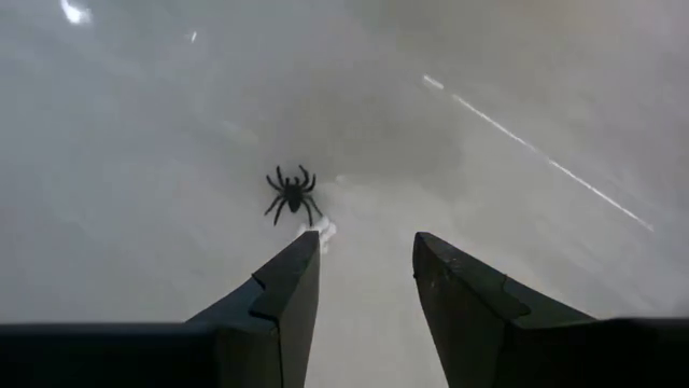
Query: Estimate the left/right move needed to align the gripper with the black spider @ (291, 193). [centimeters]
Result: 3.8 cm to the left
